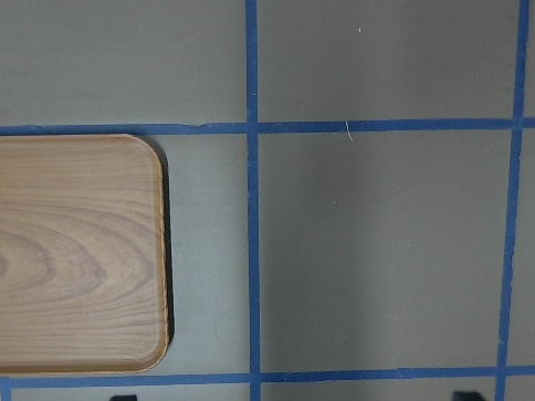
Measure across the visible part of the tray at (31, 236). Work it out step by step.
Physical size ~ 22.4 cm
Edge pixels: (29, 137), (32, 372)
Apparent size = sqrt((32 - 29)**2 + (372 - 137)**2) = 235 px
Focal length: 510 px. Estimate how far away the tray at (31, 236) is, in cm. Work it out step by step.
Distance from the camera = focal length * physical size / apparent size = 510 * 22.4 / 235 = 48.6 cm
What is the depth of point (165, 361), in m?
0.495
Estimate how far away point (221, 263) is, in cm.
48.2
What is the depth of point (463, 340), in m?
0.497
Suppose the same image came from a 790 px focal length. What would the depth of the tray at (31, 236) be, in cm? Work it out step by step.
Distance from the camera = focal length * physical size / apparent size = 790 * 22.4 / 235 = 75.3 cm
